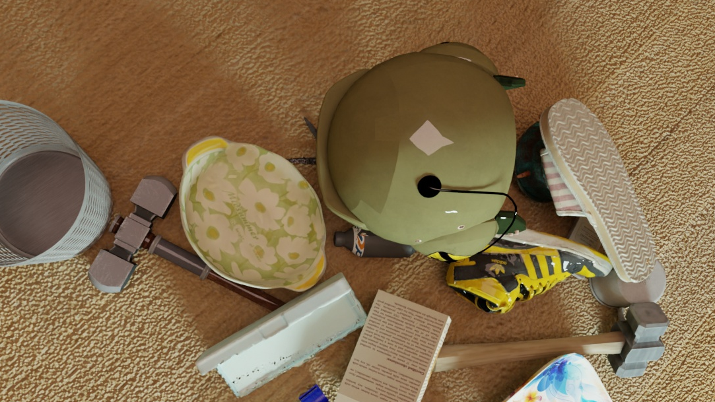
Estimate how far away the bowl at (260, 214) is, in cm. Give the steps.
Opposite edges: (253, 144), (253, 288)
True span parallel to the image plane ≈ 17.5 cm
Apparent span = 288 - 144 = 144 px
Focal length ≈ 610 px
Depth = focal length · true span / apparent span = 610 · 17.5 / 144 = 74.1 cm
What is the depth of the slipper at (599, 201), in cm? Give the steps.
Opposite edges: (555, 103), (635, 283)
True span parallel to the image plane ≈ 26.1 cm
Apparent span = √((635 - 555)² + (283 - 103)²) = 197 px
Depth = focal length · true span / apparent span = 610 · 26.1 / 197 = 80.8 cm
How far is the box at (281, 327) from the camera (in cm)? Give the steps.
Opposite edges: (201, 374), (351, 287)
True span parallel to the image plane ≈ 21.1 cm
Apparent span = √((351 - 201)² + (374 - 287)²) = 173 px
Depth = focal length · true span / apparent span = 610 · 21.1 / 173 = 74.4 cm
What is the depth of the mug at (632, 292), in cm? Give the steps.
Opposite edges: (592, 294), (666, 277)
True span parallel to the image plane ≈ 10.9 cm
Apparent span = √((666 - 592)² + (294 - 277)²) = 76 px
Depth = focal length · true span / apparent span = 610 · 10.9 / 76 = 87.5 cm
